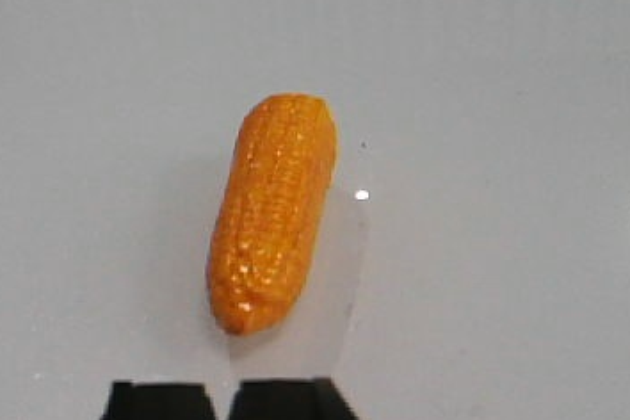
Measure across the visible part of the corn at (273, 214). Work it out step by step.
Physical span: about 3.9 cm
Opposite edges: (223, 203), (318, 225)
Span in the image = sqrt((318 - 223)^2 + (225 - 203)^2) = 98 px
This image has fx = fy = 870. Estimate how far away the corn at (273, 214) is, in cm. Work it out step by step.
Depth = focal length * physical span / span in the image = 870 * 3.9 / 98 = 34.6 cm
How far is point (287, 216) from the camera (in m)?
0.336
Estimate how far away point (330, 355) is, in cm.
32.6
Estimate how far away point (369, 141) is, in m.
0.441
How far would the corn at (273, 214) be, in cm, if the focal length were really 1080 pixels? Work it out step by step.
Depth = focal length * physical span / span in the image = 1080 * 3.9 / 98 = 43.0 cm
